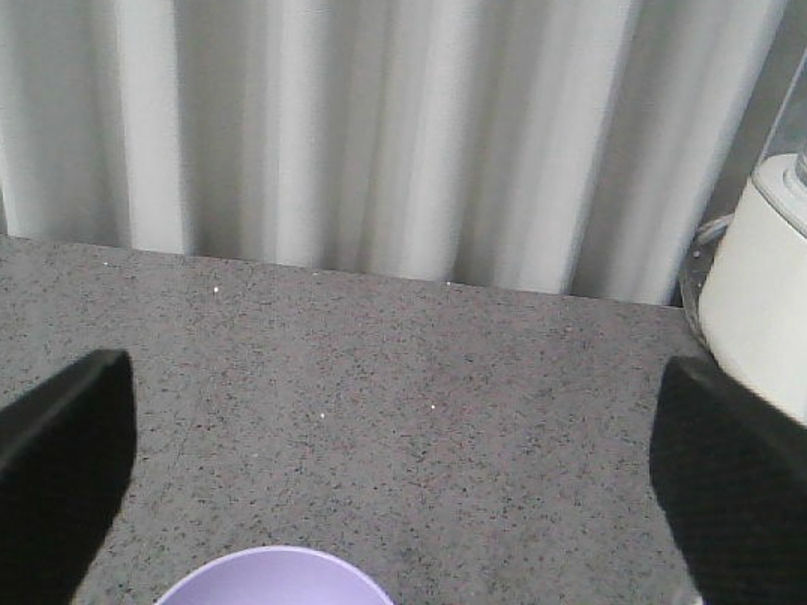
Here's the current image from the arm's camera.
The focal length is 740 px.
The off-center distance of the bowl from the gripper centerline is 6 centimeters to the left.
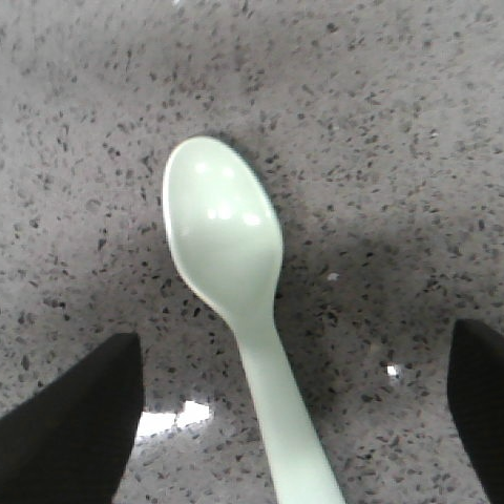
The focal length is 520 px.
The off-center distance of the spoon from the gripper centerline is 2 centimeters to the left.
